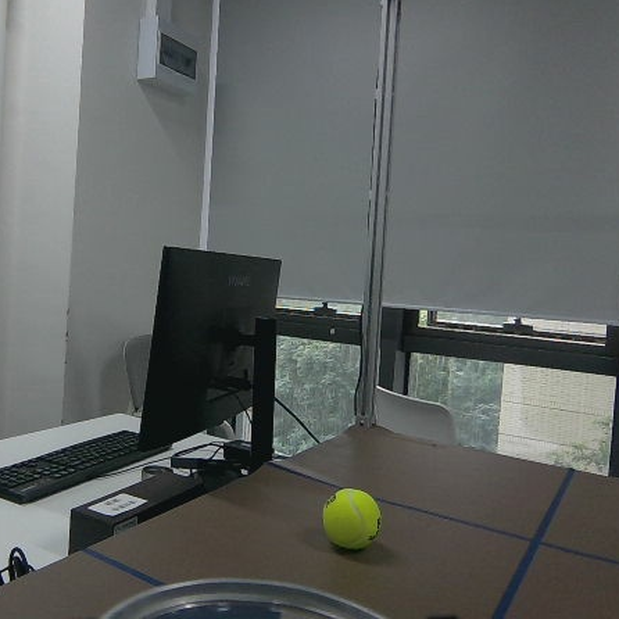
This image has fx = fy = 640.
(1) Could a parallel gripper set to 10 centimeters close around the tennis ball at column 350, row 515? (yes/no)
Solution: yes
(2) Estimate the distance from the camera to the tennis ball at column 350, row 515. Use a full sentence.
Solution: The estimated depth of the tennis ball at column 350, row 515 from the camera is 74.9 centimeters.
